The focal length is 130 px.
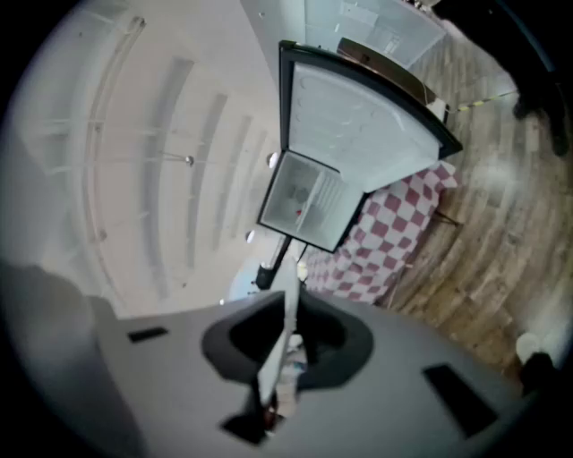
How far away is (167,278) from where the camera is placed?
2.414 m

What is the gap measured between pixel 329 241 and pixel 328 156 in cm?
46.3

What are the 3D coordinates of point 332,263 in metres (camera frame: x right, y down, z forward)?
(0.246, 0.215, 0.738)

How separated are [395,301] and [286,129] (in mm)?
1408

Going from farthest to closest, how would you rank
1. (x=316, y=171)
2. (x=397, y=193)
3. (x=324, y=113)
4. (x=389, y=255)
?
(x=316, y=171) > (x=389, y=255) > (x=397, y=193) > (x=324, y=113)

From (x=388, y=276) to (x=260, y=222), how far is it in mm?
760

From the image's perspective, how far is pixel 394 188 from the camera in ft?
1.567

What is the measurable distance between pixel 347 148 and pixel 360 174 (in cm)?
15.5

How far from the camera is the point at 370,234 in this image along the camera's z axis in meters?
0.552

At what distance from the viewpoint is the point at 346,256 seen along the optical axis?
620 mm

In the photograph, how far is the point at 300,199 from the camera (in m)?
0.827

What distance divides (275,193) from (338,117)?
1.526 feet

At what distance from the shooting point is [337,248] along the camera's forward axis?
0.706 meters

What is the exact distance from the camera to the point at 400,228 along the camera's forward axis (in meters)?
0.528

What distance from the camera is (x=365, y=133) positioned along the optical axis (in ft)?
0.965

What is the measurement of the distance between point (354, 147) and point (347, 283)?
0.638 m

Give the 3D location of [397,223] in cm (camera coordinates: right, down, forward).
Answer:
(49.5, -1.2, 52.1)

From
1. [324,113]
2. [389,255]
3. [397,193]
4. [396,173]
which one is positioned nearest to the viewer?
[324,113]

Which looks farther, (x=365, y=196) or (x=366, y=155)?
(x=365, y=196)

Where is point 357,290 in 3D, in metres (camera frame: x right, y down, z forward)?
(0.383, 0.363, 0.672)

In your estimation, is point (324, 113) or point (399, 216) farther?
point (399, 216)

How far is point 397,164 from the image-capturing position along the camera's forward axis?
326 mm

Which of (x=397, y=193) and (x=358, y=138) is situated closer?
(x=358, y=138)
